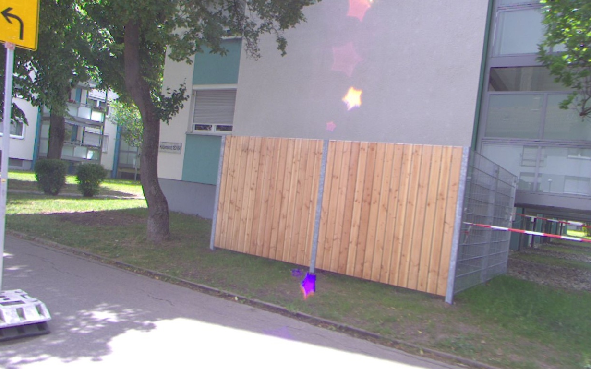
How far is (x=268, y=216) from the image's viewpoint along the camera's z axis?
764cm

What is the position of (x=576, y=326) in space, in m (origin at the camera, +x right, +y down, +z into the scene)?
(3.31, 1.61, 5.41)

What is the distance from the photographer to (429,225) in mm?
6155

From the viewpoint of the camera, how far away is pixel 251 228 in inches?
308

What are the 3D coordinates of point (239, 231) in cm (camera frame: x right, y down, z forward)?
(-93, 76, 794)

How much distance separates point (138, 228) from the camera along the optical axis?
404 inches

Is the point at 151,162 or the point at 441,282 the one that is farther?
the point at 151,162

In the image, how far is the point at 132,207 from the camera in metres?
14.5

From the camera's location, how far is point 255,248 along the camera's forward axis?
7.73 metres

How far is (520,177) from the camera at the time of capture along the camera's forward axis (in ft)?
30.2

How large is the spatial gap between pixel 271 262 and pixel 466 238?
302 cm

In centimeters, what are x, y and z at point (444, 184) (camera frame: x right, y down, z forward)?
(194, 0, 610)

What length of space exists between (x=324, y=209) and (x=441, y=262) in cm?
188

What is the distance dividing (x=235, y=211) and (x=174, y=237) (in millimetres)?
1742

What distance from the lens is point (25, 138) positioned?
32.9 m

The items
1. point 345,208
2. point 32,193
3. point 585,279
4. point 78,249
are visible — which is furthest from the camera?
point 32,193

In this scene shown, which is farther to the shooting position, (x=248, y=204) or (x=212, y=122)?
(x=212, y=122)

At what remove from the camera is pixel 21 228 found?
894 centimetres

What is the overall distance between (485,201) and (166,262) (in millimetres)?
4752

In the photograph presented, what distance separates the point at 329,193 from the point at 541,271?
6315 millimetres

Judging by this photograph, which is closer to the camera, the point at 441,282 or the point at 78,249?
the point at 441,282

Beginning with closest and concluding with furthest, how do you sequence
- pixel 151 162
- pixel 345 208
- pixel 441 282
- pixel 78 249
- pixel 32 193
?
pixel 441 282 < pixel 345 208 < pixel 78 249 < pixel 151 162 < pixel 32 193

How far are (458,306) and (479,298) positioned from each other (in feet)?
1.55
